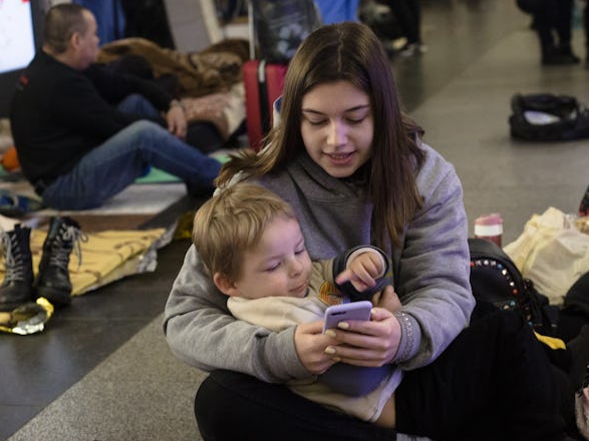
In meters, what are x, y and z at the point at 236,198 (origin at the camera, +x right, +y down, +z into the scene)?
(-0.12, -0.05, 2.33)

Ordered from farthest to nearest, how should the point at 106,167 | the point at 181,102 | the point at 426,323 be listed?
the point at 181,102 > the point at 106,167 > the point at 426,323

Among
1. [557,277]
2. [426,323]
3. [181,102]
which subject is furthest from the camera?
[181,102]

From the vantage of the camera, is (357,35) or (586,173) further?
(586,173)

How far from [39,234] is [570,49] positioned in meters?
6.41

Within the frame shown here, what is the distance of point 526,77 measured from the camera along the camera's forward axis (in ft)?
29.4

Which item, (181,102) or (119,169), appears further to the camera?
(181,102)

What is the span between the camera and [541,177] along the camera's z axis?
5.31 m

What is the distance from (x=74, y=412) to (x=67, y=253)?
1.16 meters

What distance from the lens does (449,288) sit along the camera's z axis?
238cm

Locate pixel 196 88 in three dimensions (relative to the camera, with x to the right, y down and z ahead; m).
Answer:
(-0.62, -0.84, 7.02)

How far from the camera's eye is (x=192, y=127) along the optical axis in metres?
6.27

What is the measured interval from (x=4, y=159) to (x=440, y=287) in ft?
14.5

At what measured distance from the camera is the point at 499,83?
887 centimetres

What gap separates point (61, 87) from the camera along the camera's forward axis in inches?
202

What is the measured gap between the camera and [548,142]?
624 cm

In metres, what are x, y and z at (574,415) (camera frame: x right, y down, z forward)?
(0.64, 0.45, 2.48)

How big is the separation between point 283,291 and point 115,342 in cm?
140

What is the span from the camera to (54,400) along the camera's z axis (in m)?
3.12

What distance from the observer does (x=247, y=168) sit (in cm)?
252

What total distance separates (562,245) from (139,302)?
1.53m

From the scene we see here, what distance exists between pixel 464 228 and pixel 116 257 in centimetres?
214
